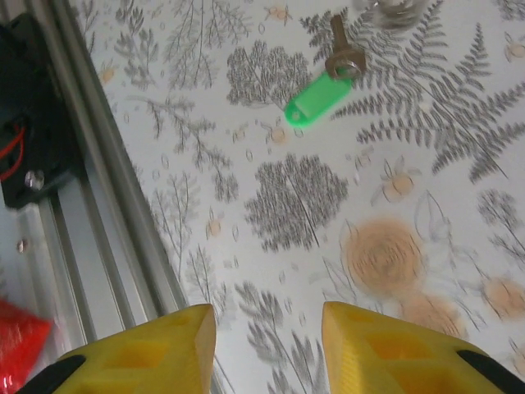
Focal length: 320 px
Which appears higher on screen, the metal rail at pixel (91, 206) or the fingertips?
In the picture, the metal rail at pixel (91, 206) appears higher than the fingertips.
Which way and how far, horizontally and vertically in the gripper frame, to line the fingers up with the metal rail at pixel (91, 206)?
The gripper should go 12.9 cm left and 3.5 cm down.
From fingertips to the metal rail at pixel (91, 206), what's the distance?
I'd put it at 19.6 cm.
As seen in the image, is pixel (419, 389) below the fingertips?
Yes.
